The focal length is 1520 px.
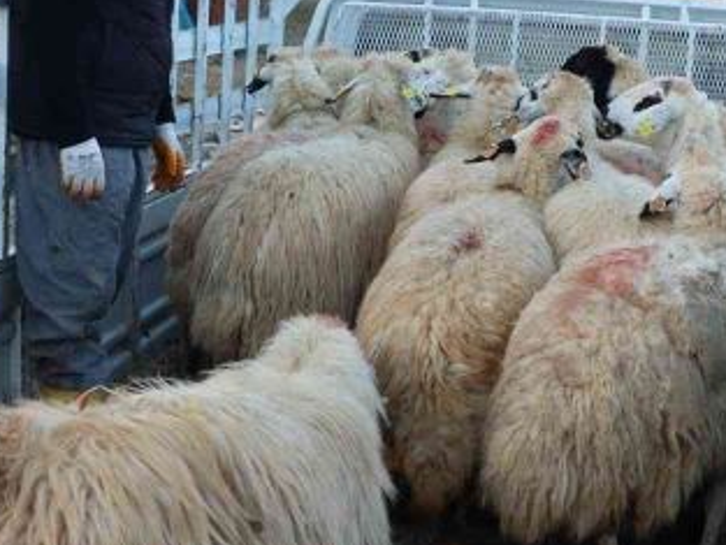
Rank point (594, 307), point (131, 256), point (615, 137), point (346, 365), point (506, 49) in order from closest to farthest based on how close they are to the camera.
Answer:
point (346, 365), point (594, 307), point (131, 256), point (615, 137), point (506, 49)

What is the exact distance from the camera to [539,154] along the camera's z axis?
19.5 feet

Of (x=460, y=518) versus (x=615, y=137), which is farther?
(x=615, y=137)

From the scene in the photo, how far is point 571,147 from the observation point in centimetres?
593

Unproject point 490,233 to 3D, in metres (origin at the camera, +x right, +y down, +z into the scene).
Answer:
(0.42, -0.13, 5.11)

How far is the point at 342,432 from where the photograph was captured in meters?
3.34

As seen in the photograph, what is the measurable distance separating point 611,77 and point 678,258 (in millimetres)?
2928

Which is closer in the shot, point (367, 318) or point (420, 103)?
point (367, 318)

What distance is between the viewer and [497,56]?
27.7 ft

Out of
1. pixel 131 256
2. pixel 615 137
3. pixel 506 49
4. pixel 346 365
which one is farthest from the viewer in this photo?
pixel 506 49

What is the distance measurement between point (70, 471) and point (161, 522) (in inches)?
7.4

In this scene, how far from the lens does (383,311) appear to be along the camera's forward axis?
4.77 m

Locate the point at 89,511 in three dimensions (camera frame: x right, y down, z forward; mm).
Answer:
(-484, 423, 2660)

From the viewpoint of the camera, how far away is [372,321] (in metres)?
4.79

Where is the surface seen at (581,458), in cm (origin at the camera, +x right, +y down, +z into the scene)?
(59, 51, 420)

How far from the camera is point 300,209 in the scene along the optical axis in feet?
18.8

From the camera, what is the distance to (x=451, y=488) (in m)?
4.61

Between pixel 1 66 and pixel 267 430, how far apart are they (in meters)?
2.12

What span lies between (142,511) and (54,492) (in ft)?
0.53

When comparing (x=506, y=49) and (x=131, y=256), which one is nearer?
(x=131, y=256)

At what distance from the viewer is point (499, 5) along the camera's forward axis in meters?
8.44

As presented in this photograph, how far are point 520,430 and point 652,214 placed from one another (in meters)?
1.34

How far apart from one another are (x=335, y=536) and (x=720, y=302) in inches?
73.4
